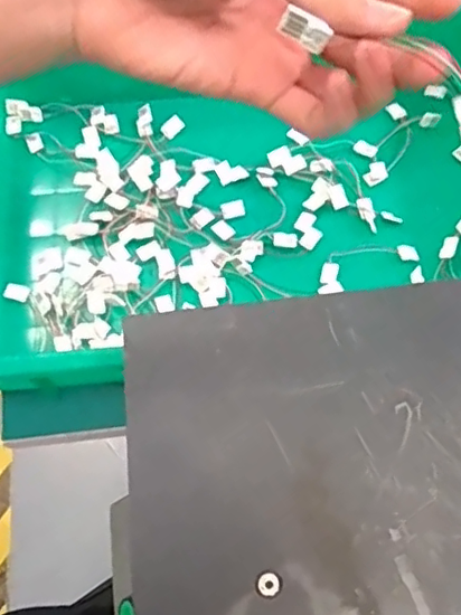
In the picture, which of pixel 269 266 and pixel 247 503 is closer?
pixel 247 503

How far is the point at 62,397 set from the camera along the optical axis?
48.4 centimetres

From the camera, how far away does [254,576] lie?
33.2cm

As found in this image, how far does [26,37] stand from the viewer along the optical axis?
0.272 metres

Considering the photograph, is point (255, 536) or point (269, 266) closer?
point (255, 536)

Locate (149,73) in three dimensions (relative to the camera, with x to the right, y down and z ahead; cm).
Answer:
(-3.1, -9.1, 27.3)

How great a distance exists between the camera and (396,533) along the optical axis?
33.0 centimetres

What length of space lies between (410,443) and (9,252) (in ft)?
1.196

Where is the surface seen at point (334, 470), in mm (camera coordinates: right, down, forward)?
(57, 90, 347)

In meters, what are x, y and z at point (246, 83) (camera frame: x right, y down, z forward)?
(0.007, -0.089, 0.272)

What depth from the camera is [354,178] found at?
0.541 metres

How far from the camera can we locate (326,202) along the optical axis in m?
0.534

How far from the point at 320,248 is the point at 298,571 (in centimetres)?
26.7

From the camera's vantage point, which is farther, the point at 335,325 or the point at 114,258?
the point at 114,258

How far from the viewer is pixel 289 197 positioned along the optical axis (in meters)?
0.541

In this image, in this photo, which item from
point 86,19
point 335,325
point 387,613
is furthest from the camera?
point 335,325

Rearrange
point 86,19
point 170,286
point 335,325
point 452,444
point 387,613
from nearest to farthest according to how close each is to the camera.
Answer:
point 86,19 → point 387,613 → point 452,444 → point 335,325 → point 170,286

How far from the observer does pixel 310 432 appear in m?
0.359

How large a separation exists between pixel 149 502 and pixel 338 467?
4.29 inches

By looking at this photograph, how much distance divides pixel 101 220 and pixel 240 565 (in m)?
0.311

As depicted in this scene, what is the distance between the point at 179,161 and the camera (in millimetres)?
569

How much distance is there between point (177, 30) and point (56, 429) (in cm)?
30.6

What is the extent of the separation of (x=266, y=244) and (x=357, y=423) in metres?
0.205
